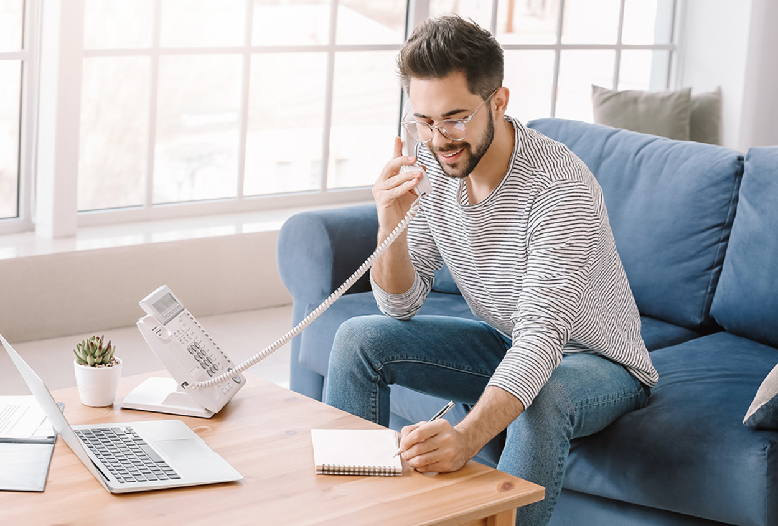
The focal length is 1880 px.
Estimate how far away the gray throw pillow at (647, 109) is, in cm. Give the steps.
Opposite edges: (593, 111), (690, 113)
True size ≈ 34.6 cm
Size in pixels = √((690 − 593)² + (113 − 111)²) = 97 px
Depth = focal length × true size ÷ size in pixels = 1880 × 34.6 ÷ 97 = 670.6 cm
